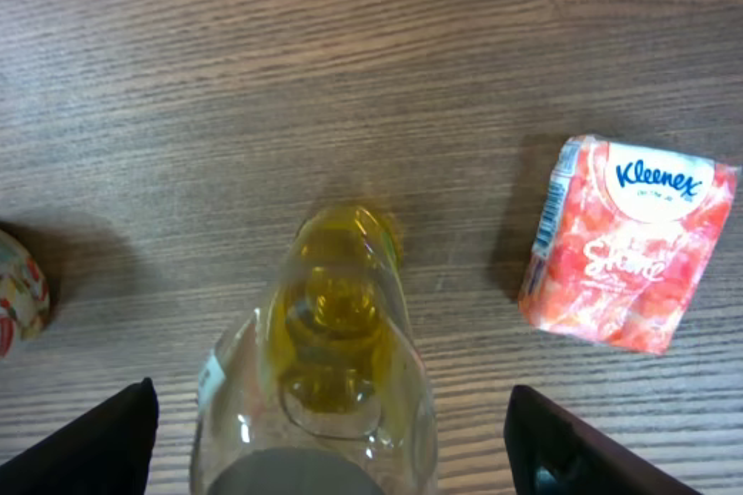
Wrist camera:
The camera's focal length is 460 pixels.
* **TCP to the orange Kleenex tissue pack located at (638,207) along tool axis:** 8 cm.
* **the orange Kleenex tissue pack left-right offset relative to the gripper:** Right 11 cm.
